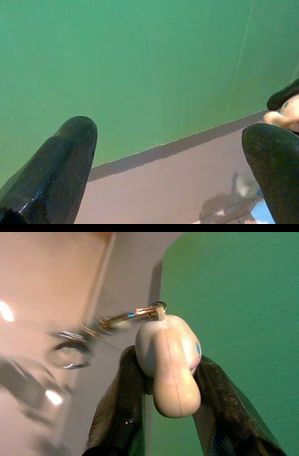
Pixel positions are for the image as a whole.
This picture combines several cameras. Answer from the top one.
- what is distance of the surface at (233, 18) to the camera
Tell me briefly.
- Along the camera's viewing axis, the surface at (233, 18) is 0.271 meters out.
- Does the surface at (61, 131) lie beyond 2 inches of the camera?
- Yes.
